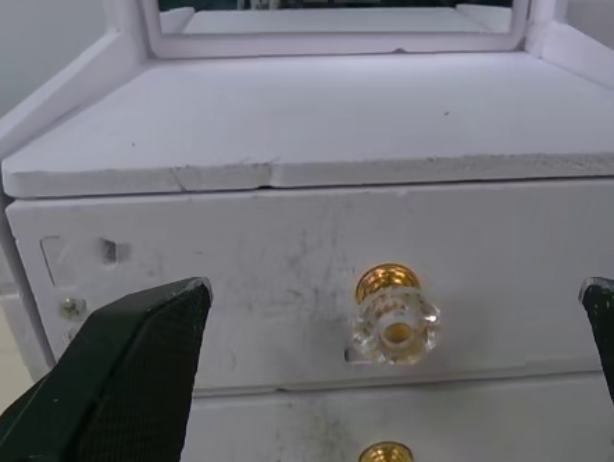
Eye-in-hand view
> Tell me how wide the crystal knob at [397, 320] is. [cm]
I'd estimate 1.9 centimeters.
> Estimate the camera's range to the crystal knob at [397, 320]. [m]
Roughly 0.120 meters.
